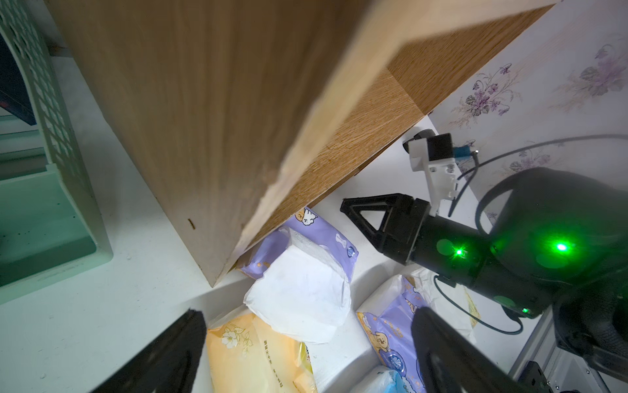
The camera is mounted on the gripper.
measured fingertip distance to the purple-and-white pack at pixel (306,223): 191mm
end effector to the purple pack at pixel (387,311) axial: 145mm
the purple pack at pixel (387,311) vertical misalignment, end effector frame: down: 191mm
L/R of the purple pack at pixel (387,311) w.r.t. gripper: right
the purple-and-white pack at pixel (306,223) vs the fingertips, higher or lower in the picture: higher
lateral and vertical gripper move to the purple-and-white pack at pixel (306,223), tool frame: left: 5mm, down: 73mm
